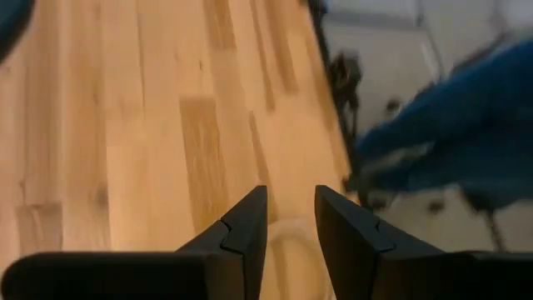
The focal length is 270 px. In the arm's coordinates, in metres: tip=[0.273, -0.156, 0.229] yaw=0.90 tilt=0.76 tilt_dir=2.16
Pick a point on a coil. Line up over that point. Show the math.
Coil: pixel (290, 234)
Going straight down, the gripper lands at: (222, 237)
Gap right in the picture ≈ 0.088 m
Gap up in the picture ≈ 0.005 m
Picture right, in the arm's axes = (cos(yaw), sin(yaw)) = (cos(0.90), sin(0.90)) = (0.622, 0.783)
Picture up, in the arm's axes = (-sin(yaw), cos(yaw)) = (-0.783, 0.622)
Move = gap right × picture right + gap up × picture up = 0.088 × (0.622, 0.783) + 0.005 × (-0.783, 0.622) = (0.051, 0.072) m
Target = tip + move = (0.273, -0.156) + (0.051, 0.072) = (0.324, -0.084) m
Distance to move = √(0.051² + 0.072²) = 0.088 m
Lined up to begin with (within 0.02 m)? 0.088 ≥ 0.02, so no
